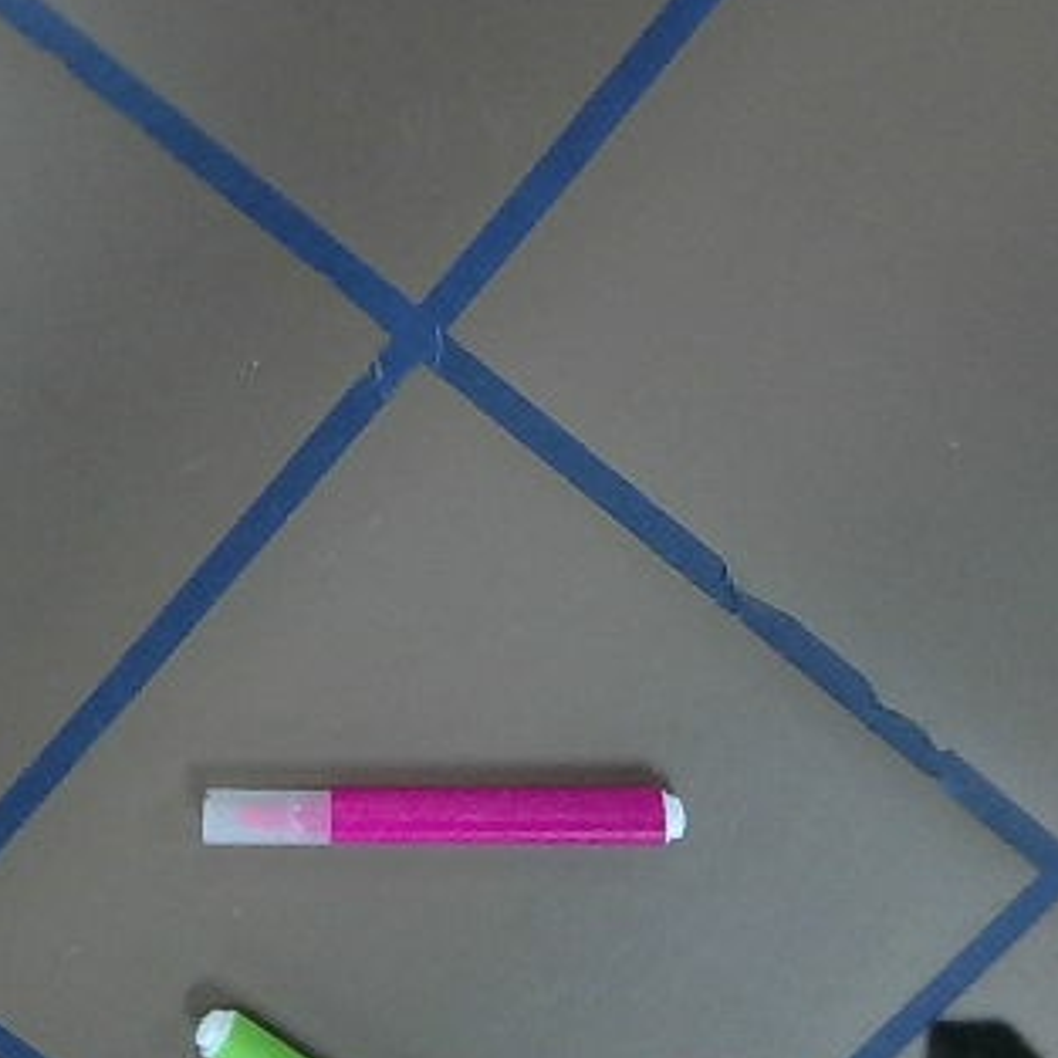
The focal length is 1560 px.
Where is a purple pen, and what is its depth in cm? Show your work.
Pixel: (363, 816)
Edges: (204, 814), (684, 814)
Span in the image = 684 - 204 = 480 px
Physical span ~ 13.2 cm
Distance from the camera = focal length * physical span / span in the image = 1560 * 13.2 / 480 = 42.9 cm
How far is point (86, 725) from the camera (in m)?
0.43
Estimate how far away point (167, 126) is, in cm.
39.6
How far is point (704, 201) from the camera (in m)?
0.40
